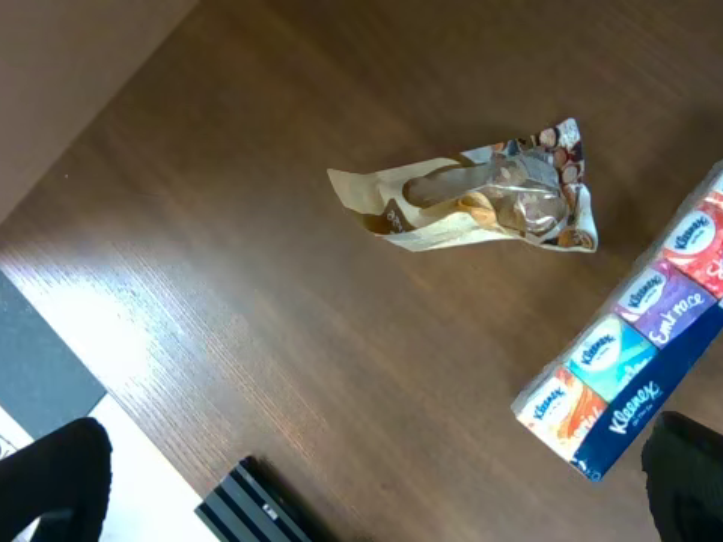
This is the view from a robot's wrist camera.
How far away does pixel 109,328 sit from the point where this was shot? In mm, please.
That's 495 mm.
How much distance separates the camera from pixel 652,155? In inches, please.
Maybe 15.8 in.
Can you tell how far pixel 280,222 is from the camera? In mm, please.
468 mm, roughly.
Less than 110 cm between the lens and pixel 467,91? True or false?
true
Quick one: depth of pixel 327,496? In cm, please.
The depth is 43.4 cm.
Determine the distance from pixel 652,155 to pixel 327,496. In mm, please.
Roughly 412 mm.
